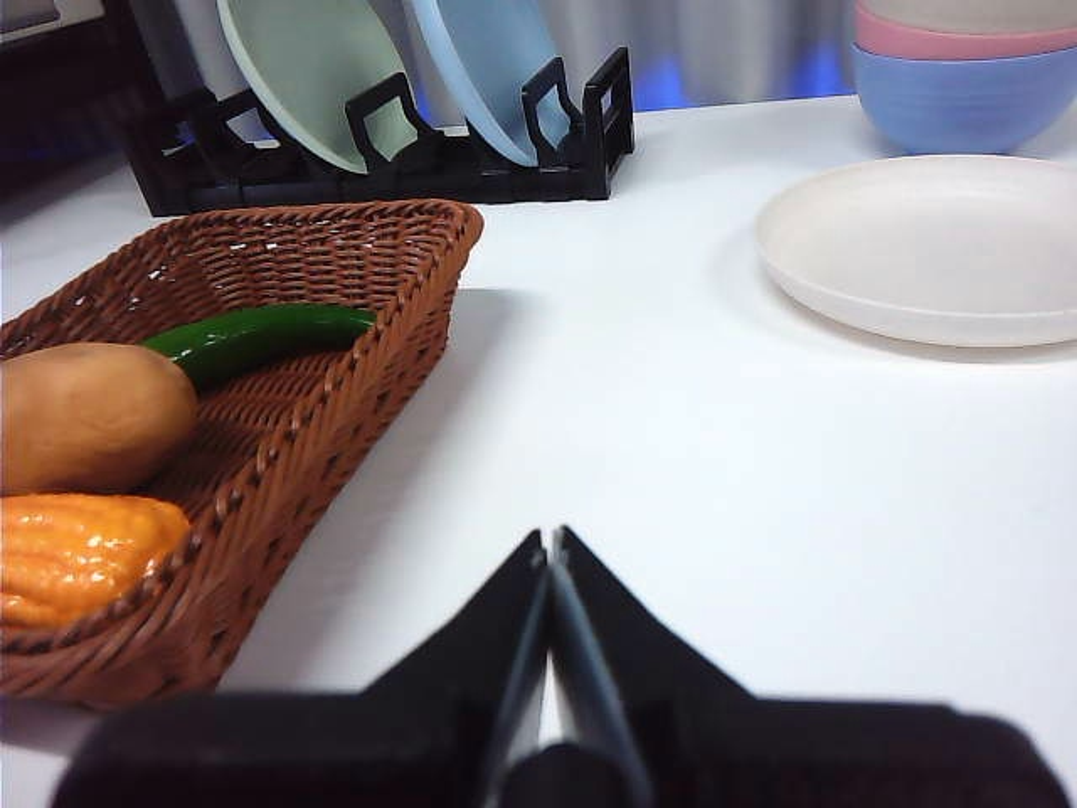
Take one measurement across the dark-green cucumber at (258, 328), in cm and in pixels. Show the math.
Physical size ≈ 2.8 cm
Endpoints: (253, 309), (269, 364)
Size in pixels = √((269 - 253)² + (364 - 309)²) = 57 px
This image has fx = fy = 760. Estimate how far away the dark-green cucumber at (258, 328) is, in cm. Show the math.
Distance from the camera = focal length × physical size / size in pixels = 760 × 2.8 / 57 = 37.3 cm
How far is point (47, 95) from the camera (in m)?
0.73
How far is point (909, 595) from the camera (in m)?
0.24
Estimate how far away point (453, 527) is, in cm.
29.6
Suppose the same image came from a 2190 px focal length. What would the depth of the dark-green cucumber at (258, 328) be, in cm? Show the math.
Distance from the camera = focal length × physical size / size in pixels = 2190 × 2.8 / 57 = 107.6 cm
